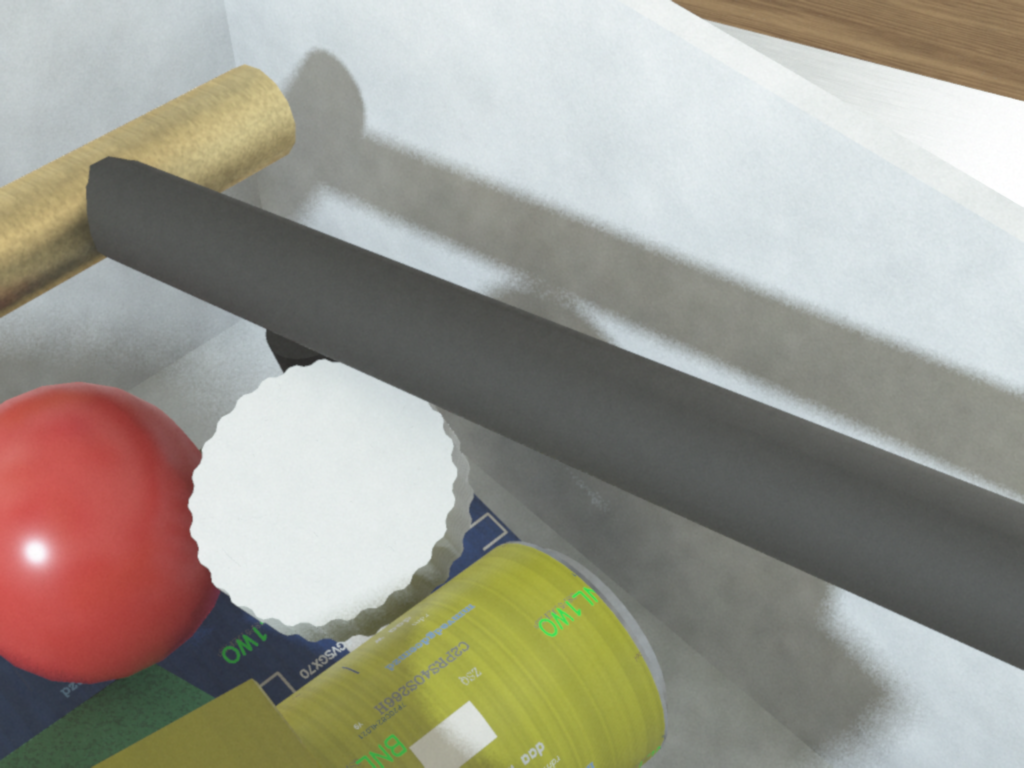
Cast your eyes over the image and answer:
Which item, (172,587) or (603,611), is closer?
(603,611)

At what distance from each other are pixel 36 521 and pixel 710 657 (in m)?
0.226

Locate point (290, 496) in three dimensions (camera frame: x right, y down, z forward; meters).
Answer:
(-0.047, 0.024, 0.338)

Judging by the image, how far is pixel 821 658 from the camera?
43.2cm

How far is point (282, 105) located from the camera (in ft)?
1.362

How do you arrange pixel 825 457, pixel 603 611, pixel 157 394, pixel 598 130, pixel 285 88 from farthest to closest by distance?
pixel 157 394, pixel 285 88, pixel 598 130, pixel 603 611, pixel 825 457

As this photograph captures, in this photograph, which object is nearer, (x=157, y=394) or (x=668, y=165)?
(x=668, y=165)

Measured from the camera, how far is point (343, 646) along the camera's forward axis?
412 mm

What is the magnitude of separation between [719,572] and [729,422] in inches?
7.07

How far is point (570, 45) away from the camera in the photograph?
0.367 meters

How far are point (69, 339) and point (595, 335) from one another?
19.5 cm

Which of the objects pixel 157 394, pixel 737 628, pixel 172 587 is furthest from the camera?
pixel 157 394

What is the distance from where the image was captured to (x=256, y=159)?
1.358ft

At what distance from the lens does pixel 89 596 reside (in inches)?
13.21

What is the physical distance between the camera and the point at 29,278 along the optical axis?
37.1cm

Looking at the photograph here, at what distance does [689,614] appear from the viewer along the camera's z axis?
478 millimetres

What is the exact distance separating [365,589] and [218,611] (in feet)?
0.333

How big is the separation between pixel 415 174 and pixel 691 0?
4.454 feet

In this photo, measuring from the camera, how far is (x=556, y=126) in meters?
0.390

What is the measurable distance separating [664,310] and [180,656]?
0.152 meters

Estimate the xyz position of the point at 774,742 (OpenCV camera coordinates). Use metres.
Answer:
(0.078, 0.106, 0.467)

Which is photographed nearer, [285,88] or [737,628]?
[737,628]

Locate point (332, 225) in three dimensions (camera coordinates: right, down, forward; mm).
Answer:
(-59, -52, 520)
